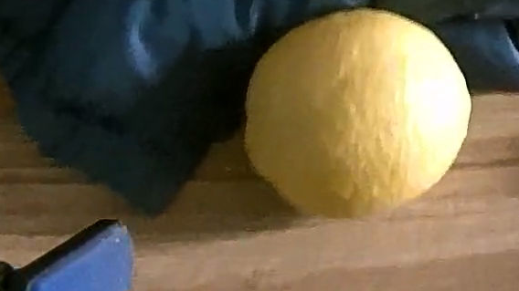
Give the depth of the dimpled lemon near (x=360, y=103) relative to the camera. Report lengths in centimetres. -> About 16.5 centimetres.
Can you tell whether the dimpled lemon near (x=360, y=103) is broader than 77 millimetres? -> No.
